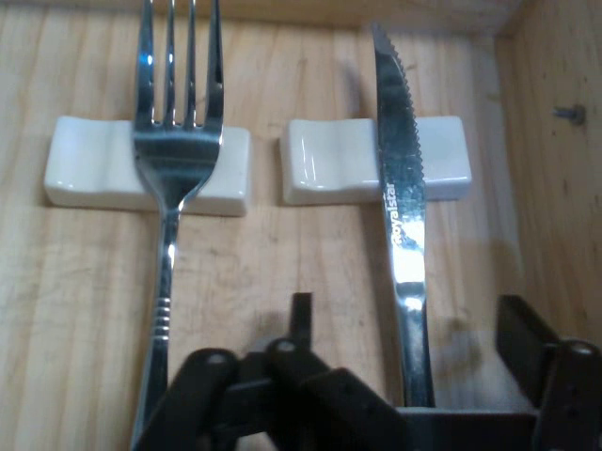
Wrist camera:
please estimate depth for the spot at (x=356, y=318)
Give it in inches. Number only.
8.4

Find the depth of the fork near (x=176, y=122). Give it in inches. Number only.
8.2

I need to know if the spot at (x=326, y=213) is closer than 20 inches to the camera.
Yes

Tell me how far into the scene the spot at (x=394, y=288) sits, measured from the camera. Give it in inches. Number only.
8.3

Give me the depth of the spot at (x=493, y=279). Give it in inches. Number only.
8.9

Next, the distance between the fork near (x=176, y=122) and the spot at (x=143, y=124). Give it in inches. Number only.
0.5

Give me the range from the camera to the spot at (x=372, y=107). Give it in inches. Number only.
9.7

From the camera, how far is the spot at (x=143, y=124)? Give it in inches. Number only.
8.0

